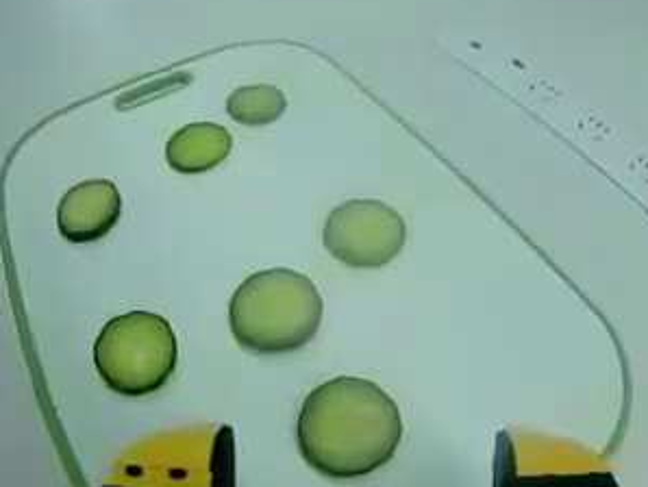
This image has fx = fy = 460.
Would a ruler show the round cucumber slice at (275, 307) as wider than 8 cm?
No.
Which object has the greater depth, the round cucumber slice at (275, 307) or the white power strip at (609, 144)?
white power strip
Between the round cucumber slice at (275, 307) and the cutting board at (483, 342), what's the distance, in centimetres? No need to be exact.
8
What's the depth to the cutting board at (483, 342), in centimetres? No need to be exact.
16
